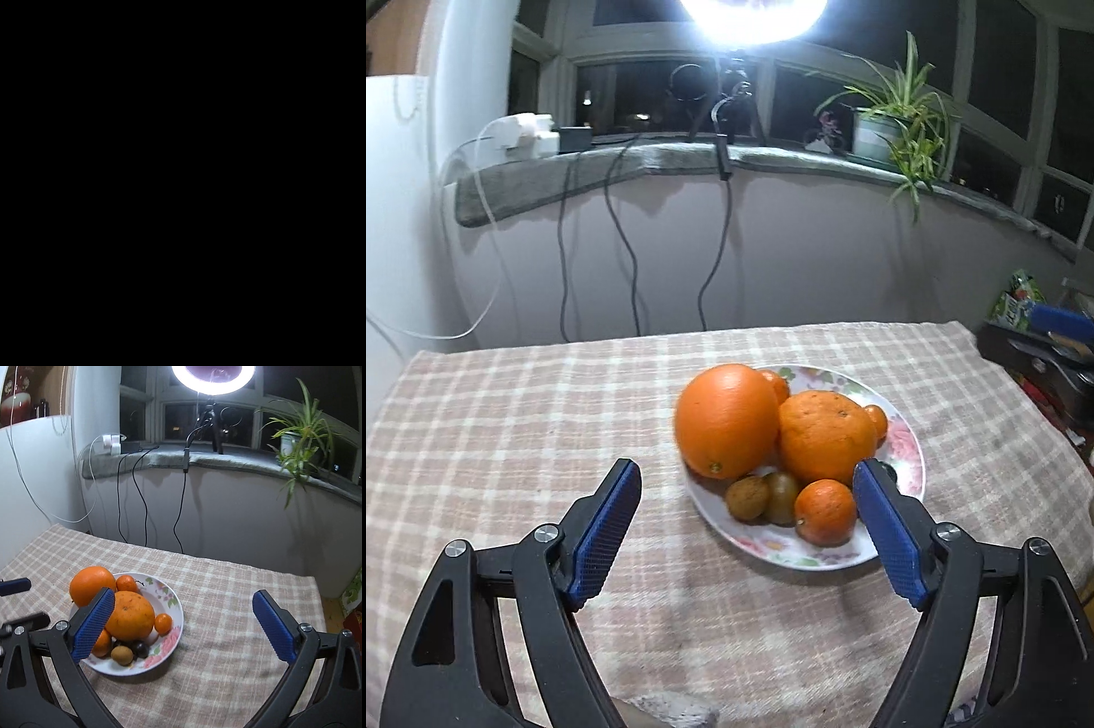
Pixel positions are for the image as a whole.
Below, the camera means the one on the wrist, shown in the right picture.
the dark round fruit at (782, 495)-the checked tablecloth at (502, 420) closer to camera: The dark round fruit.
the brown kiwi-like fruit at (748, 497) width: 2.6 cm.
